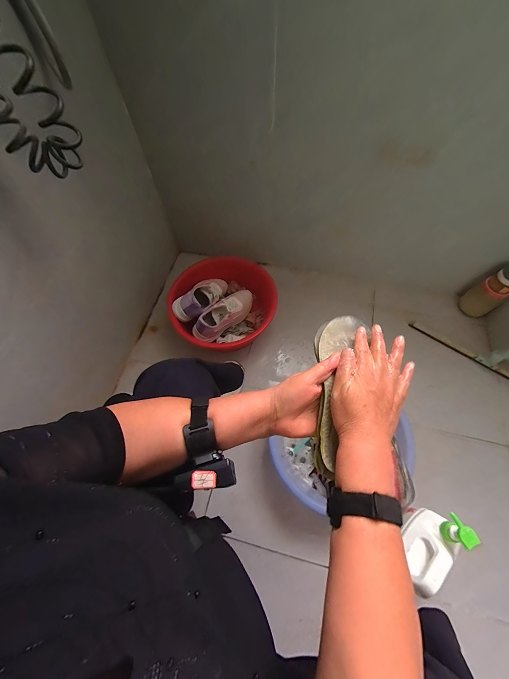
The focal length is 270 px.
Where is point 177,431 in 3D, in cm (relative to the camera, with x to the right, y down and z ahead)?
(-9.1, 10.8, 31.8)

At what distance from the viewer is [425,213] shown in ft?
2.522

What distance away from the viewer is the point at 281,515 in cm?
71.9

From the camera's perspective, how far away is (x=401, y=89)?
555 millimetres

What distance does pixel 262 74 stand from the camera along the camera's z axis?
0.743 metres

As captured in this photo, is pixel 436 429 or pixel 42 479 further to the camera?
pixel 436 429

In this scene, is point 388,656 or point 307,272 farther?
point 307,272

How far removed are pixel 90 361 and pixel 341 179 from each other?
864mm

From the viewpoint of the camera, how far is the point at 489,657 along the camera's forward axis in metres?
0.594

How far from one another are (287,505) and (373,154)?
0.943 meters

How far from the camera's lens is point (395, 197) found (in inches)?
29.74

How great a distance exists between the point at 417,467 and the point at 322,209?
0.823 m

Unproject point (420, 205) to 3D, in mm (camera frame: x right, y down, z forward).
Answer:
(465, -375, 754)

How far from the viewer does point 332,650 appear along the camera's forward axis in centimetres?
20.6

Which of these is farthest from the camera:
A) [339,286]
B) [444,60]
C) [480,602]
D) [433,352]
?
[339,286]

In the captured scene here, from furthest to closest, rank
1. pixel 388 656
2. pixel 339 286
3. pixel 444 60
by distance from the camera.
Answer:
pixel 339 286 → pixel 444 60 → pixel 388 656

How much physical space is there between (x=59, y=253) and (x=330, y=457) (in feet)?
2.189

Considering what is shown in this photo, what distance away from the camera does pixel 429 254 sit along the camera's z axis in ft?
2.872

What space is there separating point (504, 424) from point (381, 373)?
77.2 centimetres

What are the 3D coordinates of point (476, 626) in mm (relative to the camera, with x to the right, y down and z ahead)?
(503, 649, 609)

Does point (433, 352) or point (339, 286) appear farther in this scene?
point (339, 286)

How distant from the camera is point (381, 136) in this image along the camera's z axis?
2.109ft

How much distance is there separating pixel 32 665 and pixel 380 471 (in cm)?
27.9
